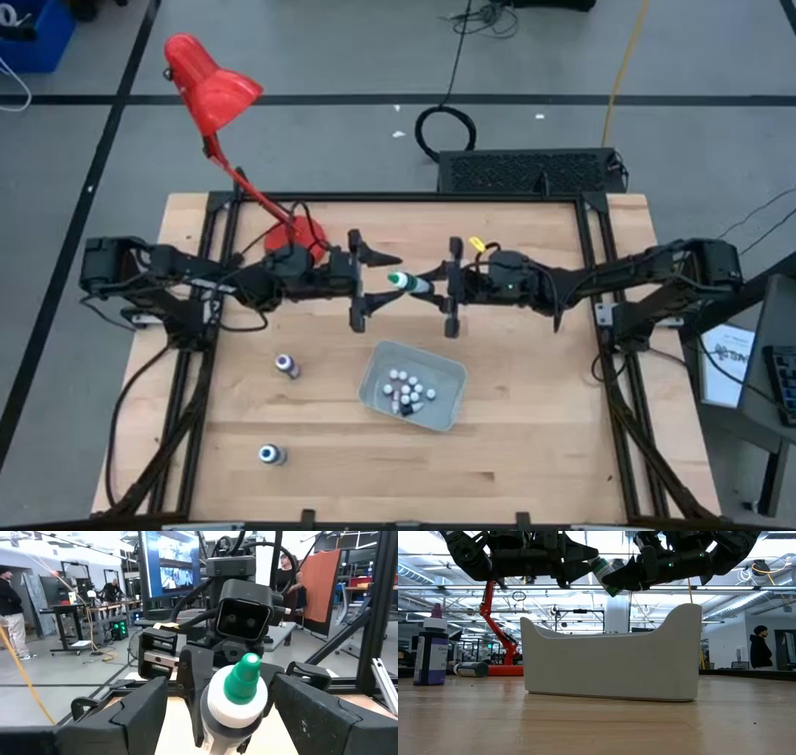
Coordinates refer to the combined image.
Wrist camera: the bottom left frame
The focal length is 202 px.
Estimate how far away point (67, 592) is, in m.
3.955
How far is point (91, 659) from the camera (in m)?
3.628
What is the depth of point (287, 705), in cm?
9.1
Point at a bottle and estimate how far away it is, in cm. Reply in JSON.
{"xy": [237, 699], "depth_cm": 9.7}
